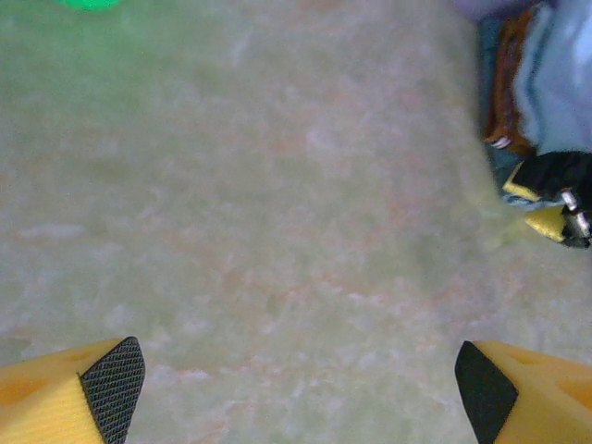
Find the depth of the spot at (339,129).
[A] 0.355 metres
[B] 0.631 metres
A
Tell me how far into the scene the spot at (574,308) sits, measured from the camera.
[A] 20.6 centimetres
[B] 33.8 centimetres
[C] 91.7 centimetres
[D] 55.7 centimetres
D
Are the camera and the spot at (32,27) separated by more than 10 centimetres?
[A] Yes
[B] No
A
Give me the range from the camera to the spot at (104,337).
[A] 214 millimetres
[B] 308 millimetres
A
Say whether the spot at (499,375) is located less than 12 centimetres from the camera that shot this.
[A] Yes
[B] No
A
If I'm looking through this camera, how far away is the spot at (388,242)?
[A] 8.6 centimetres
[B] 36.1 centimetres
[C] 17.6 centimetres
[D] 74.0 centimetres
B
